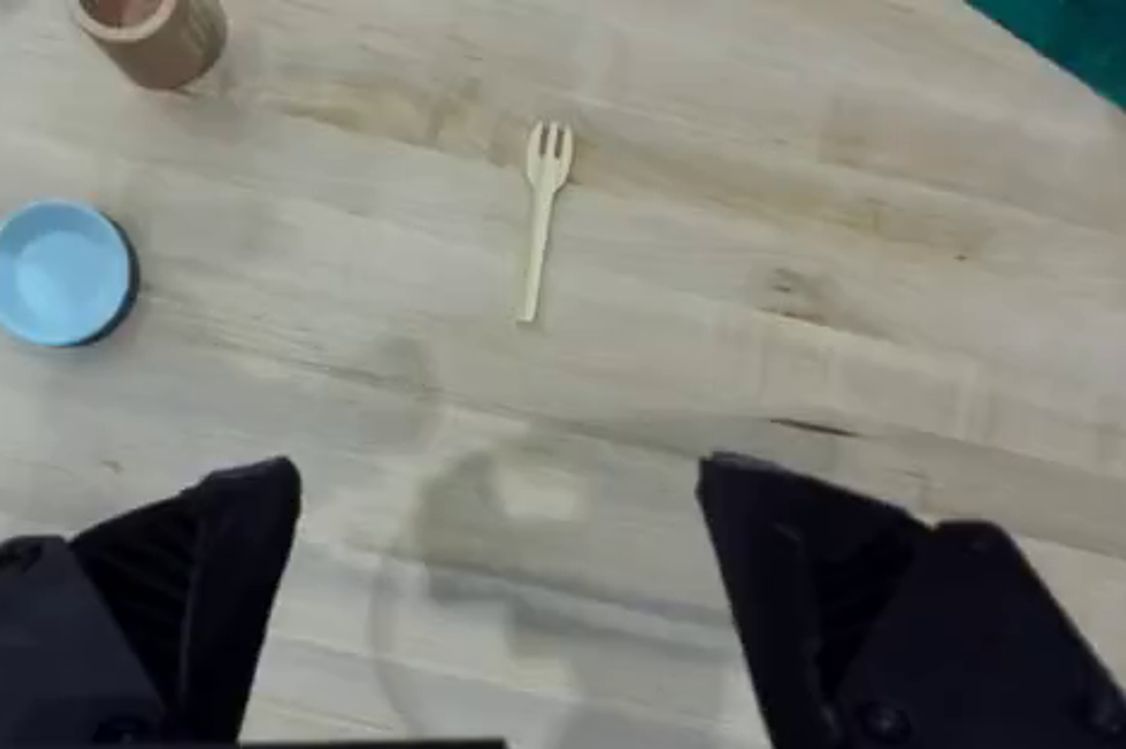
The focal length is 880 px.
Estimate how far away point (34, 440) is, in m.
0.480
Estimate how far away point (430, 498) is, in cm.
48.7
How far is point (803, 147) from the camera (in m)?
0.499
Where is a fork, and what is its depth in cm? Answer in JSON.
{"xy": [543, 212], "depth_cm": 48.9}
